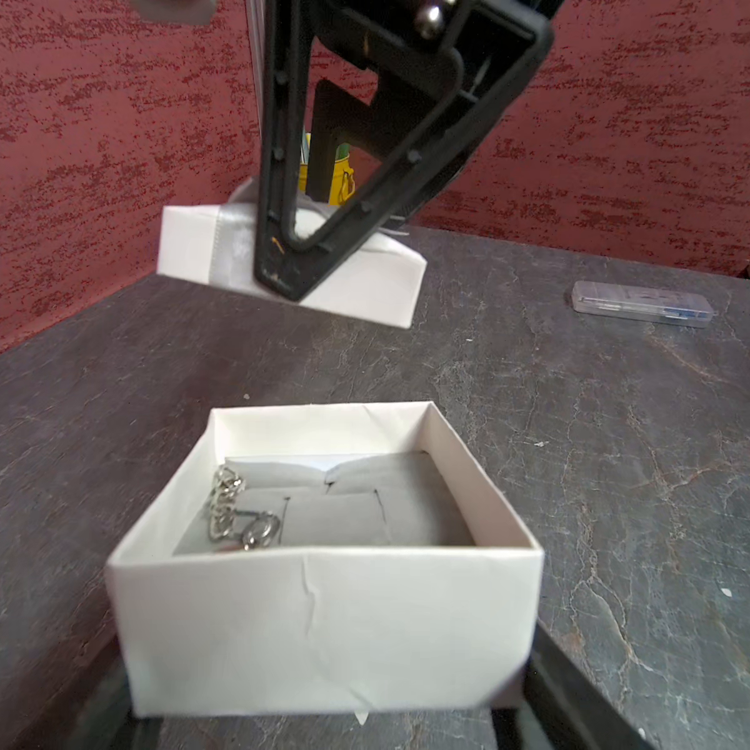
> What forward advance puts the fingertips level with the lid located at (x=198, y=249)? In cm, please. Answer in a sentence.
The approach-axis offset between the TCP and the lid located at (x=198, y=249) is 6.8 cm.
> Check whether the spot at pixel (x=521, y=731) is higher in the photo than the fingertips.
No.
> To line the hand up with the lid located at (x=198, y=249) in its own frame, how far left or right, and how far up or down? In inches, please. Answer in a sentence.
To line the gripper up with the lid located at (x=198, y=249) in its own frame, it should move 1.5 in to the left and 2.4 in up.
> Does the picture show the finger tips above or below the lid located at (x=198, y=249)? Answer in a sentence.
The finger tips appear below the lid located at (x=198, y=249) in the picture.
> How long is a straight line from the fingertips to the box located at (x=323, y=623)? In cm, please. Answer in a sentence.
The distance from the fingertips to the box located at (x=323, y=623) is 2.8 cm.
